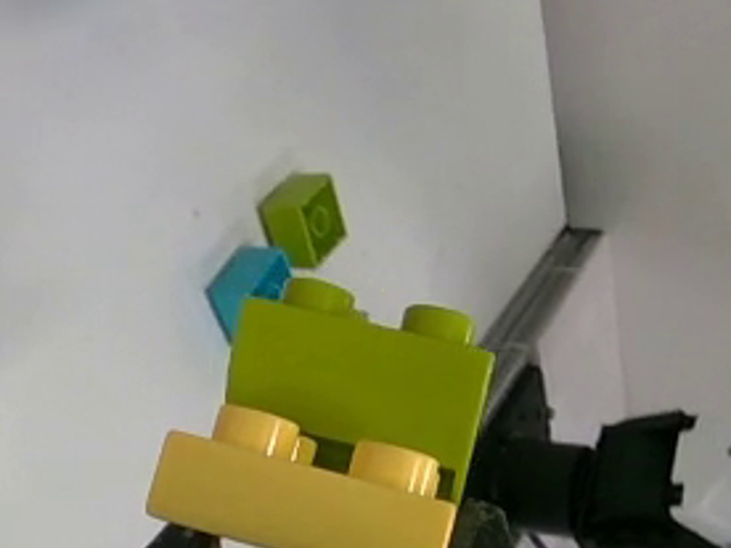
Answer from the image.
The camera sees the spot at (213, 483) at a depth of 108 mm.
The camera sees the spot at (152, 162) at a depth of 401 mm.
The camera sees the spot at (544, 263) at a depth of 811 mm.
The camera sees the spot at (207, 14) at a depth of 431 mm.
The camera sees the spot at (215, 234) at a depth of 437 mm.
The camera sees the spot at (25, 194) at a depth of 344 mm.
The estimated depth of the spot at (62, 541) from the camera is 356 mm.
